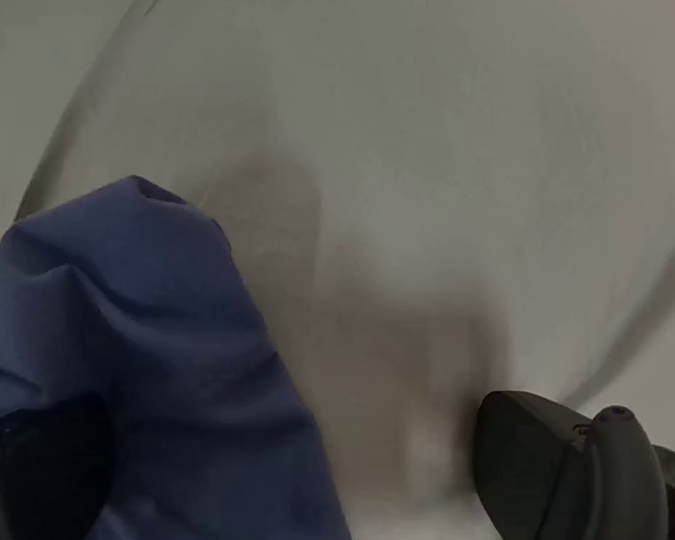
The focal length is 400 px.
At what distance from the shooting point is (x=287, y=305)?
9.2 cm

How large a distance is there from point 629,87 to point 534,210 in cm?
8.7

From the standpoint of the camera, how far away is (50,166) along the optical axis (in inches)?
3.71

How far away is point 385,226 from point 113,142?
3.11 inches

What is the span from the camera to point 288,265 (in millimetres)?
94

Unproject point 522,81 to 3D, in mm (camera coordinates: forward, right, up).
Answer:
(118, 64, 61)

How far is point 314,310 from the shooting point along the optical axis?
3.62 inches

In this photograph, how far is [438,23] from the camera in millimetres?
121

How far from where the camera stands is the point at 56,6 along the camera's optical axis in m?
0.113

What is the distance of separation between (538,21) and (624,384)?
135 millimetres

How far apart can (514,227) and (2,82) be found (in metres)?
0.179

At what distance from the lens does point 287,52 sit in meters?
0.111

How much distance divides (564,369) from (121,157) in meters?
0.134

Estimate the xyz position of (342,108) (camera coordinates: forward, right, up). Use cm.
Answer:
(10.7, 0.2, 4.5)

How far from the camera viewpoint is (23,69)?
0.103 m

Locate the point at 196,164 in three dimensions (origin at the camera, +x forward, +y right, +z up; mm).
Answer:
(98, -37, 27)

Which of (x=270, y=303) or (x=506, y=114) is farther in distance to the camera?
(x=506, y=114)

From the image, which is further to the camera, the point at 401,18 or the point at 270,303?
the point at 401,18

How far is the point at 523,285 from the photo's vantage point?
99 mm
